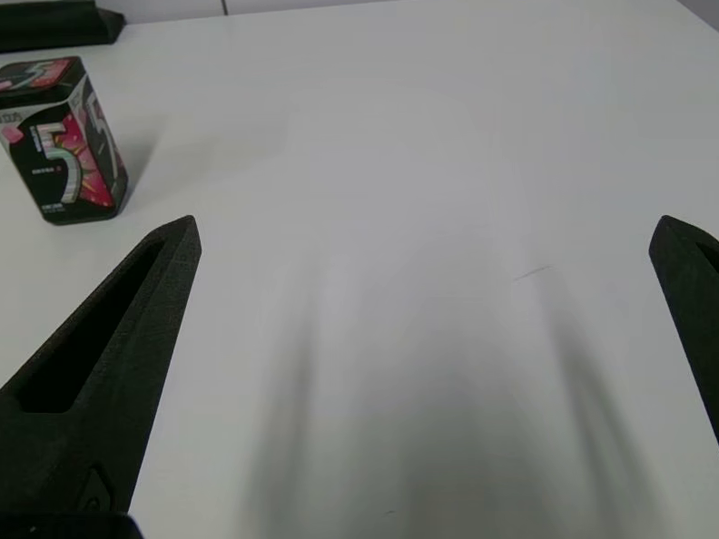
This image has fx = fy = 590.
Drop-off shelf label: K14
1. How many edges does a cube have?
A cube has twelve edges.
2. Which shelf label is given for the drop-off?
The drop-off shelf label is K14.
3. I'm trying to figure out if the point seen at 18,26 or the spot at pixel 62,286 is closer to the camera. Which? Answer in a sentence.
Pretty sure it's the spot at pixel 62,286.
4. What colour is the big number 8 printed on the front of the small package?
The big number on the package is a 5, not an 8, and it is mostly whitish.
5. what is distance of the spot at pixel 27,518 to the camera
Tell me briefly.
Approximately 6.8 cm.
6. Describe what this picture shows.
A mostly empty white surface is seen between two dark gripper fingers, with a small dark package and part of another dark object towards the upper left.
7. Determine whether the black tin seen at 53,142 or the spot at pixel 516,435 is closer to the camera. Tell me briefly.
Looks like the spot at pixel 516,435.
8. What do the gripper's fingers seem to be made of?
They look like they are made of dark plastic.
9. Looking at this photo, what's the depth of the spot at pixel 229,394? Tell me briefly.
Roughly 23.2 cm.
